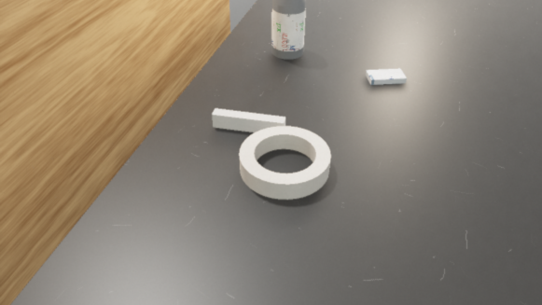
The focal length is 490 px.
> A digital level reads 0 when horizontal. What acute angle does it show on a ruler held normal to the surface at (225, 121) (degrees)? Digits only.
0
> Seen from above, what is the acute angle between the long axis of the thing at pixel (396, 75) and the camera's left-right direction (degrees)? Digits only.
7
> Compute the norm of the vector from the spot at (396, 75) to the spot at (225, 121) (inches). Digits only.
11.6
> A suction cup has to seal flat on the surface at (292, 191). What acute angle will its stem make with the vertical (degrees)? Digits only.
90
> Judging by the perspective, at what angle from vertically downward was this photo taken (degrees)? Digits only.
51
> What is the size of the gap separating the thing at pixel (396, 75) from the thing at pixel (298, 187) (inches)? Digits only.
7.5
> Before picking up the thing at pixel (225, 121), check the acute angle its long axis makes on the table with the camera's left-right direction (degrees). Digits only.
11
